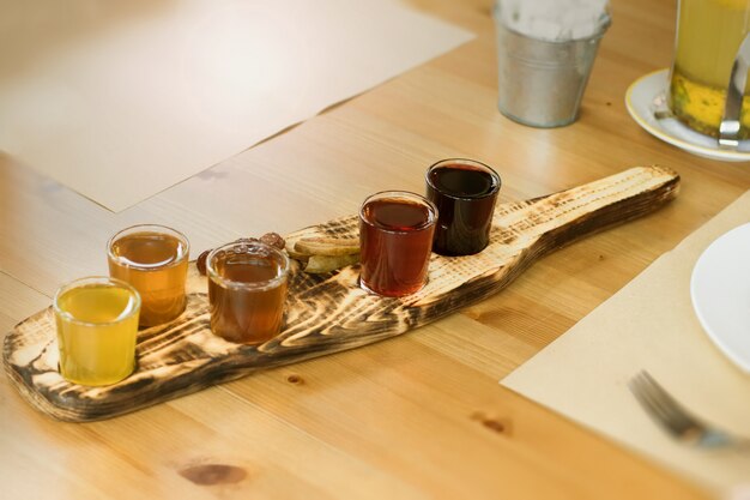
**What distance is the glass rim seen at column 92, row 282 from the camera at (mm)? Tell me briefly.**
936 mm or so.

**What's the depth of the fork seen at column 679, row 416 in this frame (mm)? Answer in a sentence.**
It's 945 mm away.

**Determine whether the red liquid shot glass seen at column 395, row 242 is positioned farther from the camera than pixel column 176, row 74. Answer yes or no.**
no

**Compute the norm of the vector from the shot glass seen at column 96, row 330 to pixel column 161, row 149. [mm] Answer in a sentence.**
I get 333 mm.

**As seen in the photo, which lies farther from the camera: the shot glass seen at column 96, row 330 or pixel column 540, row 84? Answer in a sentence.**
Pixel column 540, row 84 is deeper.

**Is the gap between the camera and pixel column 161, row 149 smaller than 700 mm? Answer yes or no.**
no

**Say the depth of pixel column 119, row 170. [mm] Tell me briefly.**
Somewhere near 1178 mm.

